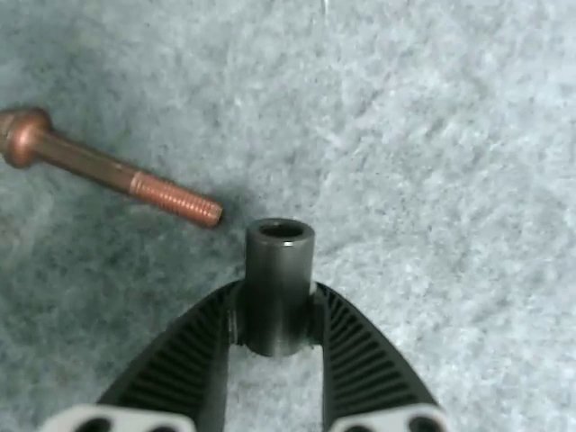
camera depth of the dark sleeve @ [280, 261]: 0.102 m
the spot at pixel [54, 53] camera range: 0.143 m
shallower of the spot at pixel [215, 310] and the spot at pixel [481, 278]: the spot at pixel [215, 310]
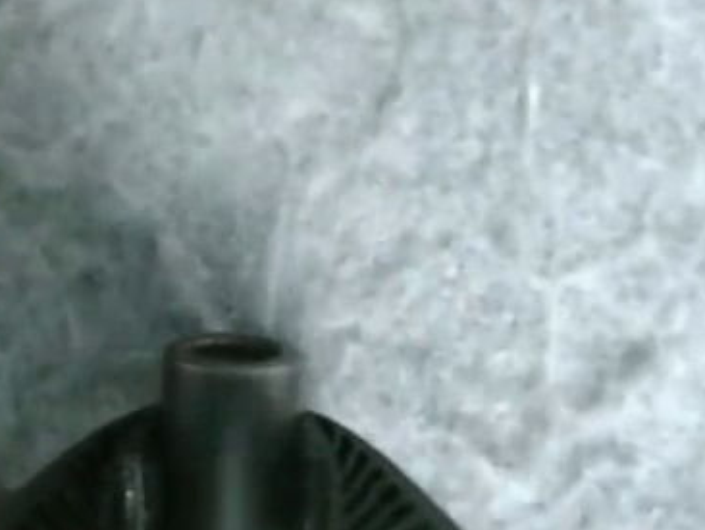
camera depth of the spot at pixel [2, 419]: 0.122 m
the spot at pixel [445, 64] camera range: 0.135 m
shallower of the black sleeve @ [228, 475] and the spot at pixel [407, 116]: the black sleeve @ [228, 475]
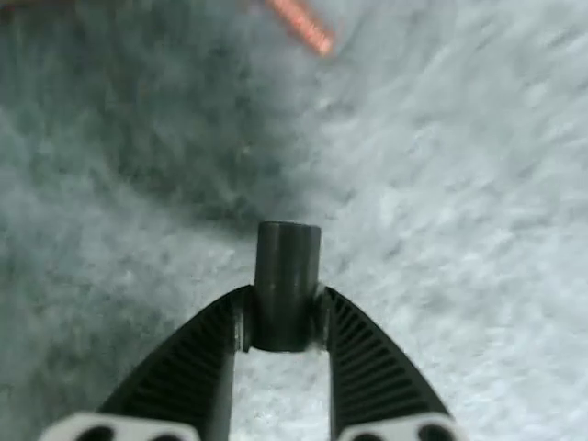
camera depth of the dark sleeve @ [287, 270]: 0.109 m
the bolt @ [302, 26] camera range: 0.131 m
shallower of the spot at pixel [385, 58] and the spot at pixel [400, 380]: the spot at pixel [400, 380]
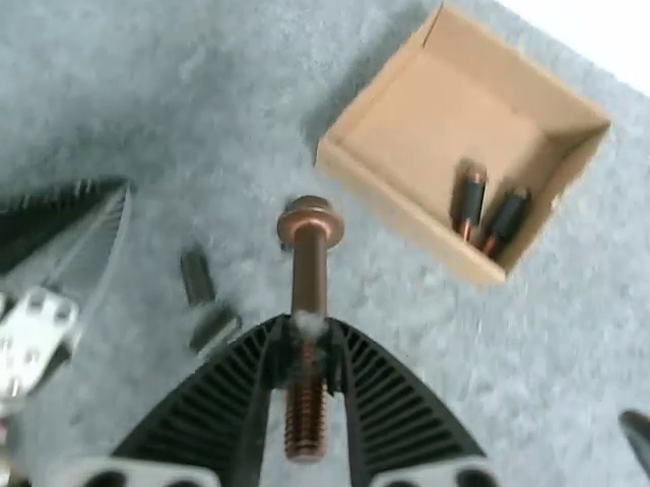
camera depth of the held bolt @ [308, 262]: 0.144 m
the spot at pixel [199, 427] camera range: 0.082 m
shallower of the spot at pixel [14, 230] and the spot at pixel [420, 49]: the spot at pixel [14, 230]
